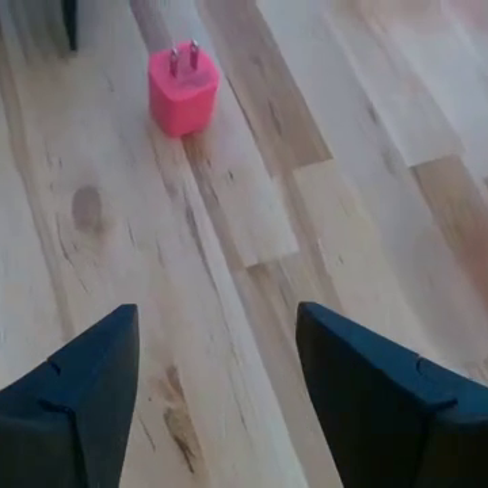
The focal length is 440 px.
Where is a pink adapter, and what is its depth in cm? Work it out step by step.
Location: (183, 72)
Edge pixels: (182, 44), (186, 133)
Apparent size = sqrt((186 - 182)^2 + (133 - 44)^2) = 89 px
Real size: about 4.9 cm
Distance = focal length * real size / apparent size = 440 * 4.9 / 89 = 24.2 cm
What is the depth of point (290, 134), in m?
0.278
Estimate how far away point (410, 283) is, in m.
0.250
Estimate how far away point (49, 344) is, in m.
0.226
